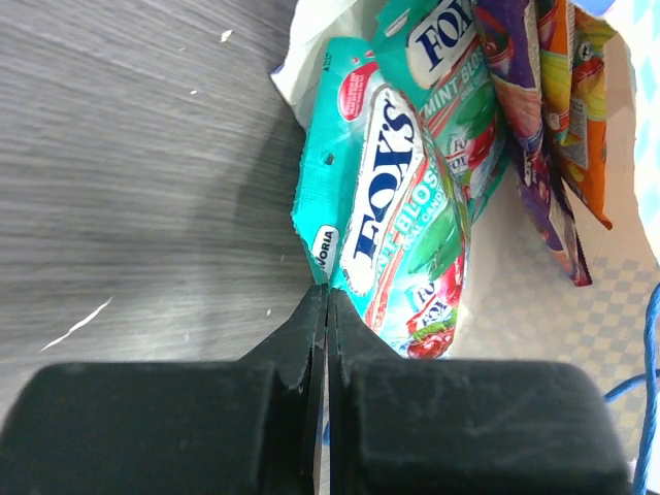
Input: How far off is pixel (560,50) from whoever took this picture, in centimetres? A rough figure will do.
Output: 24
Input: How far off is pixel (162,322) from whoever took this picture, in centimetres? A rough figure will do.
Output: 16
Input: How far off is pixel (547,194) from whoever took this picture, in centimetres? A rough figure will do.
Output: 30
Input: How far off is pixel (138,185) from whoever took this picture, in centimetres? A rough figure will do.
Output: 15
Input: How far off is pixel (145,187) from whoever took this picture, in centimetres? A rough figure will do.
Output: 15
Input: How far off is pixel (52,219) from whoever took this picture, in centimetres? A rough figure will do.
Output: 13
